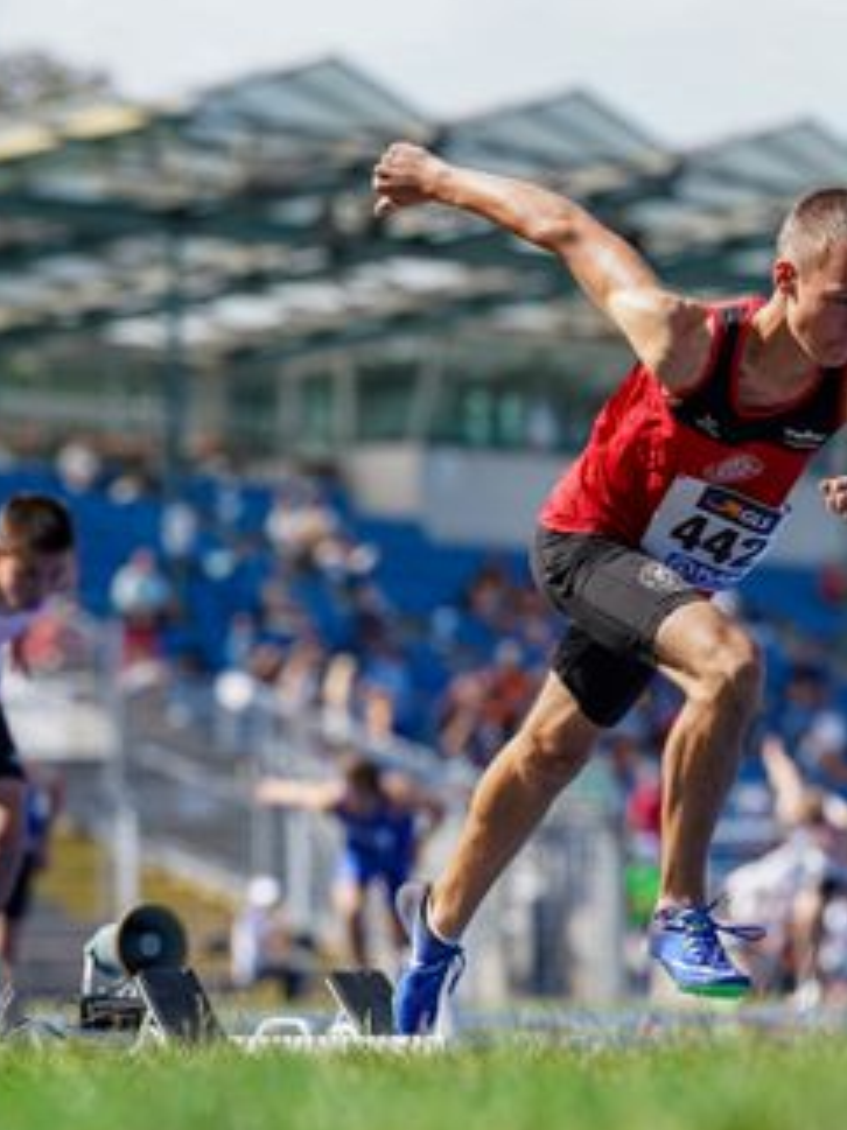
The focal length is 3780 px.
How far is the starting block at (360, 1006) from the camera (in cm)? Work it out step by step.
Endpoints: (365, 967), (365, 1036)
True size ≈ 19.5 cm
Size in the image = 1036 - 967 = 69 px
Depth = focal length · true size / size in the image = 3780 · 19.5 / 69 = 1068.3 cm
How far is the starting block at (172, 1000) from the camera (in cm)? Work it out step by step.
Endpoints: (142, 1028), (222, 1028)
True size ≈ 21.1 cm
Size in the image = 222 - 142 = 80 px
Depth = focal length · true size / size in the image = 3780 · 21.1 / 80 = 997.0 cm
